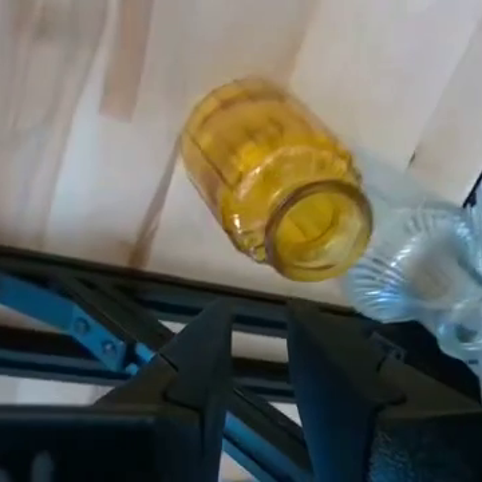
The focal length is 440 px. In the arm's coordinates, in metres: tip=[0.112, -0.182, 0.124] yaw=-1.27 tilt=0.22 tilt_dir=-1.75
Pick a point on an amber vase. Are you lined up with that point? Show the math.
Amber vase: pixel (273, 197)
Spot straight below the gripper: (200, 184)
Error right in the picture ~ 0.014 m
Error up in the picture ~ 0.017 m, after correcting for the viewing angle (in raw pixels, the point is below the landing spot)
Picture right, in the arm's axes = (cos(yaw), sin(yaw)) = (cos(-1.27), sin(-1.27)) = (0.296, -0.955)
Picture up, in the arm's axes = (-sin(yaw), cos(yaw)) = (0.955, 0.296)
Move = error right * picture right + error up * picture up = 0.014 * (0.296, -0.955) + 0.017 * (0.955, 0.296) = (0.020, -0.008) m
Target = tip + move = (0.112, -0.182) + (0.020, -0.008) = (0.132, -0.190) m
Length of the move = sqrt(0.020**2 + (-0.008)**2) = 0.022 m
Lined up (within 0.02 m)? 0.022 >= 0.02, so no
